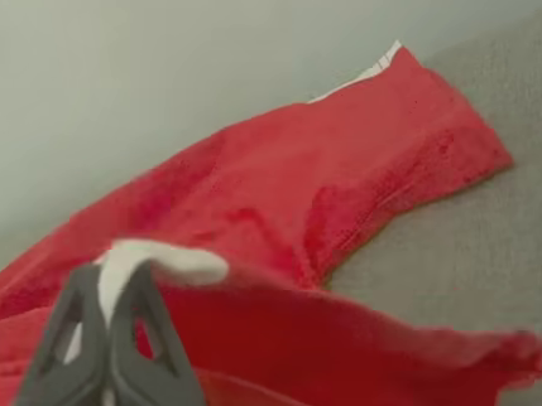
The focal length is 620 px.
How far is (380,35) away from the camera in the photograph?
0.512m

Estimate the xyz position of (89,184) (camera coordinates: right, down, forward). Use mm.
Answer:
(-196, -22, 655)

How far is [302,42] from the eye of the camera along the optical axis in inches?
20.60

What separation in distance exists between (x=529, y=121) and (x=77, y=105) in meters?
0.416

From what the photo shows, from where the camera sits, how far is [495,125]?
1.046ft

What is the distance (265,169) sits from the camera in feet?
1.163

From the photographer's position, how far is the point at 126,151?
0.621 metres

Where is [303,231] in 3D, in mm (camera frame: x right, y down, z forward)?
(15, 14, 309)

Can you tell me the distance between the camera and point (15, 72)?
576 mm

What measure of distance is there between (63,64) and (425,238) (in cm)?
40.5

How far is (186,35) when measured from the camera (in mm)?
531

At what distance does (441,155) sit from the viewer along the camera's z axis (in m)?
0.306

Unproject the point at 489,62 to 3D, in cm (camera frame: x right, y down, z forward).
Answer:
(11.0, -7.2, 36.0)

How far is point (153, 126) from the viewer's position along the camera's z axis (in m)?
0.595

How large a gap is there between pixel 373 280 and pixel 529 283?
0.061 metres

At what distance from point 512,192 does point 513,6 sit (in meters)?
0.254

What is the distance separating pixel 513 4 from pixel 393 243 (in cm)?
27.0
